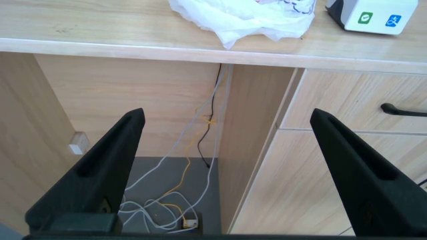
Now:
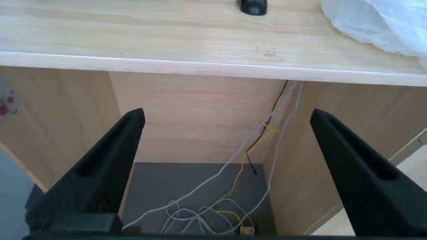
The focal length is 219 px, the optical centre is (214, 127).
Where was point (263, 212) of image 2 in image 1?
[210, 205]
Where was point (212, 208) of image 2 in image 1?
[158, 201]
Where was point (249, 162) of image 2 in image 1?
[203, 156]
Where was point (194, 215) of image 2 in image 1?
[138, 207]
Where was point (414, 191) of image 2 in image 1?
on the gripper
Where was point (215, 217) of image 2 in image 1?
[160, 210]
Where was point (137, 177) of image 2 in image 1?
hidden
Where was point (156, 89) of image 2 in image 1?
[91, 80]
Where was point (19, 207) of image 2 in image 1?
out of view
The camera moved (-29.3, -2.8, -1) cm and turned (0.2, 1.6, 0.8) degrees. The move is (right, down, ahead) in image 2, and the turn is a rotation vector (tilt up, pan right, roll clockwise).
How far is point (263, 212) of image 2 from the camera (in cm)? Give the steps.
Same point in image 1: (210, 205)
Lens distortion: small
With the camera's turn undone = (210, 205) rotated by (-0.2, -1.6, -0.8) degrees = (205, 206)
Shift in x = 205 - 263 = -58 px
Pixels from centre = 205 - 214 = -9 px
Depth = (focal length × move right - pixels from centre × move ahead) / shift = (219 × (-29.3) - (-9) × (-1)) / (-58) = (-6416.7 - 9) / (-58) = -6425.7 / (-58) = 110.8 cm
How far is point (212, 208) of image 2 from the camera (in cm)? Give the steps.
Same point in image 1: (158, 201)
Lens distortion: small
With the camera's turn undone = (158, 201) rotated by (-0.2, -1.6, -0.8) degrees = (152, 203)
Shift in x = 152 - 212 = -60 px
Pixels from centre = 152 - 214 = -62 px
Depth = (focal length × move right - pixels from centre × move ahead) / shift = (219 × (-29.3) - (-62) × (-1)) / (-60) = (-6416.7 - 62) / (-60) = -6478.7 / (-60) = 108.0 cm
